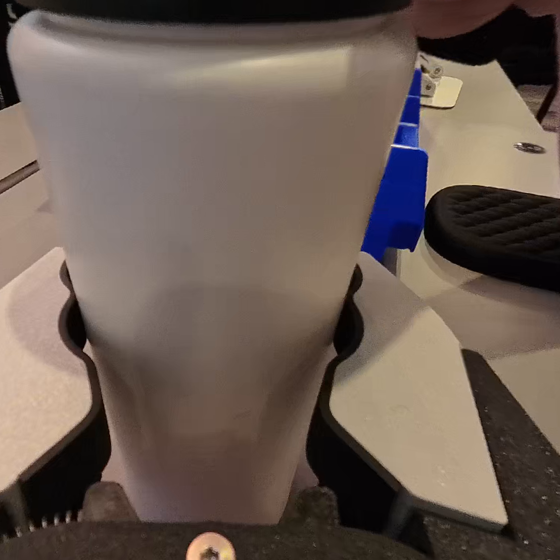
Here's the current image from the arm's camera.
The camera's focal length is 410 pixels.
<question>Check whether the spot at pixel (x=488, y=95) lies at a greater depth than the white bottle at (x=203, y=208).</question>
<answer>yep</answer>
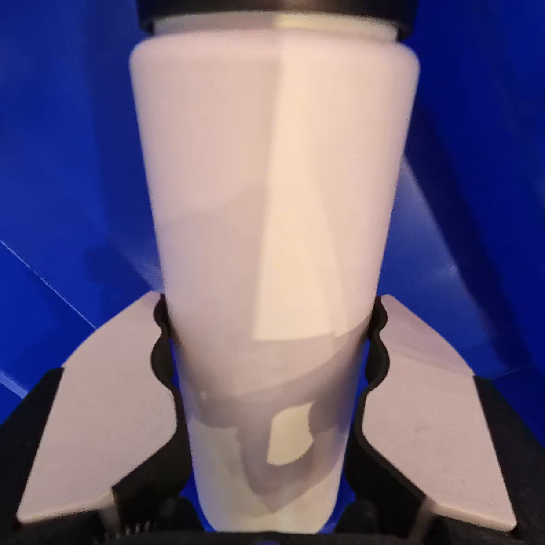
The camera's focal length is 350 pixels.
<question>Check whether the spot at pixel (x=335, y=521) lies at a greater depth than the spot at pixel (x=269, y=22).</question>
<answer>yep</answer>
